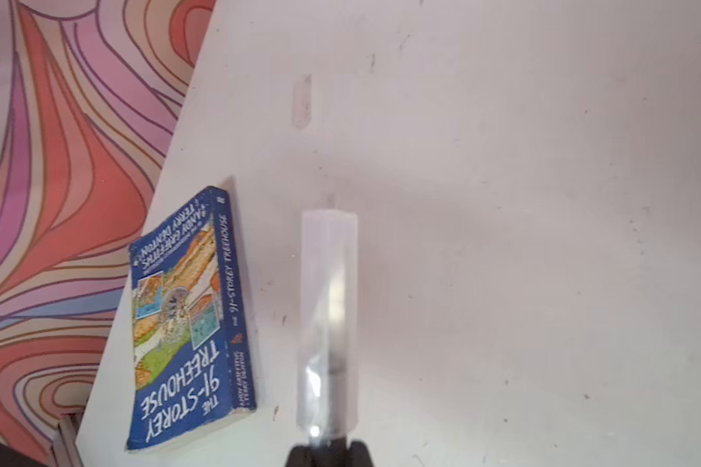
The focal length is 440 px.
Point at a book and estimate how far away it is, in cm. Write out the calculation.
Position in the image: (190, 336)
Opposite edges: (166, 219), (192, 431)
Size in the image = √((192 − 166)² + (431 − 219)²) = 214 px
Physical size ≈ 19.5 cm
Distance = focal length × physical size / size in the image = 440 × 19.5 / 214 = 40.1 cm
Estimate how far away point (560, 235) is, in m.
0.23
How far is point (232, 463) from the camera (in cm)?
35.6
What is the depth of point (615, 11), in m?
0.23
